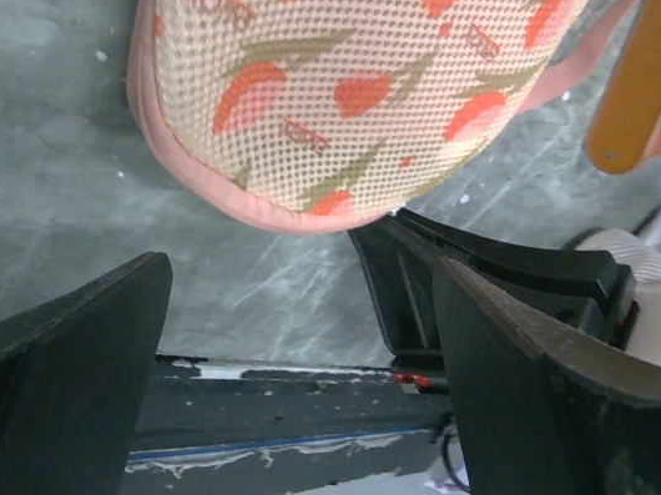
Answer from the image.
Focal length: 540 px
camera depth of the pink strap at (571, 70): 329 mm
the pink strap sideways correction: right: 157 mm
